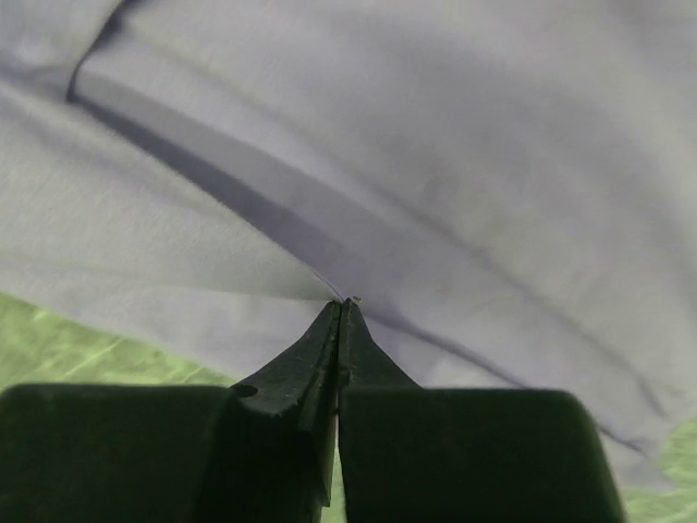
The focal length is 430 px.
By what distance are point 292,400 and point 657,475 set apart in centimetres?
36.0

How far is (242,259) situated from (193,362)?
0.215ft

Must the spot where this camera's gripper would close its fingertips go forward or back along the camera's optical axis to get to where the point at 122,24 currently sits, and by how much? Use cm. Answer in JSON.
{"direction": "back", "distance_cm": 1.9}

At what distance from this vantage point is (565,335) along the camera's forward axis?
23.0 cm

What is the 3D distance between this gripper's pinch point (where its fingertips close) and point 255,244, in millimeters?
49

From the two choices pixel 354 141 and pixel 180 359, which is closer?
pixel 354 141

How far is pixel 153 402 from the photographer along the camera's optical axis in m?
0.033

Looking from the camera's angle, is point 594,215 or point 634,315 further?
point 634,315

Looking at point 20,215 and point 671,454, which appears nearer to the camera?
point 20,215

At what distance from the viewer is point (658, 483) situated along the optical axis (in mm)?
311

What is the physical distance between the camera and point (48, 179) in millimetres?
149

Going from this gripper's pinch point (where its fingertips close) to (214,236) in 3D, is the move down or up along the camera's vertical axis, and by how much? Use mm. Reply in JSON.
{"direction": "up", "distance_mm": 27}

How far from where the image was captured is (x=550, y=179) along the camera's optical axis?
18.2 cm

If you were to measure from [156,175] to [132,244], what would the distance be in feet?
0.093

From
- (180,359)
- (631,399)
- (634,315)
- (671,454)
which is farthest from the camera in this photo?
(671,454)

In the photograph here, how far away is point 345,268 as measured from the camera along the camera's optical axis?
0.187 m

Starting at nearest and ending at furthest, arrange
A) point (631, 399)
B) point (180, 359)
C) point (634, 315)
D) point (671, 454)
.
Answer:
point (180, 359) → point (634, 315) → point (631, 399) → point (671, 454)

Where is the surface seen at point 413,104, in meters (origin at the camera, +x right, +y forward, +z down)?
(0.021, 0.158, -0.057)

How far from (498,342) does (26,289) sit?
0.215 metres

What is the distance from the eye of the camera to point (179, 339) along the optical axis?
0.194 meters

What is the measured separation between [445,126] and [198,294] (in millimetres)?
124

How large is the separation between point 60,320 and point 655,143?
262 millimetres

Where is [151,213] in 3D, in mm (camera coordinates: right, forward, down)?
(-77, 160, -17)

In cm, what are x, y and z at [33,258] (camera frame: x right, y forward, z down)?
(-12.5, 16.3, 0.0)

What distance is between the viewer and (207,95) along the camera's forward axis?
0.147 metres

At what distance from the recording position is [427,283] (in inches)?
7.87

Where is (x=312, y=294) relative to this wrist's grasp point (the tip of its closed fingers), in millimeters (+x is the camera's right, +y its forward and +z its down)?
(-14, 36, -3)
